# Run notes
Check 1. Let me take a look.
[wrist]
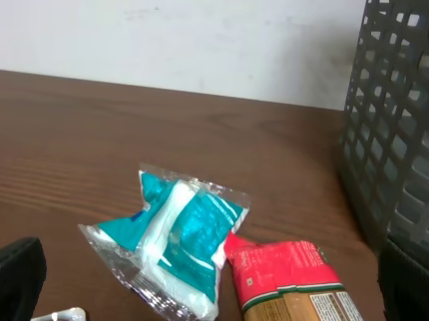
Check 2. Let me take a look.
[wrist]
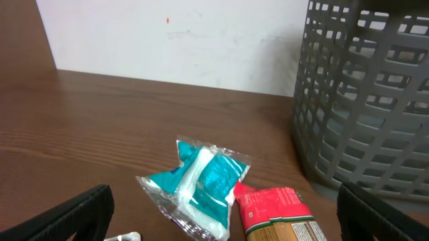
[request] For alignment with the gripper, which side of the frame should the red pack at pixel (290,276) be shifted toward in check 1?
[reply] left
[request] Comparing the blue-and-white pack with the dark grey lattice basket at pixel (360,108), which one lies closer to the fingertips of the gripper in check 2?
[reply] blue-and-white pack
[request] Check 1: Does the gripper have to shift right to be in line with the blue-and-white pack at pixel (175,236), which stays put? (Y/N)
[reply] N
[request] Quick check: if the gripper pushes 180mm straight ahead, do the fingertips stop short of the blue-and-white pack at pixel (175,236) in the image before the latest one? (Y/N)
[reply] N
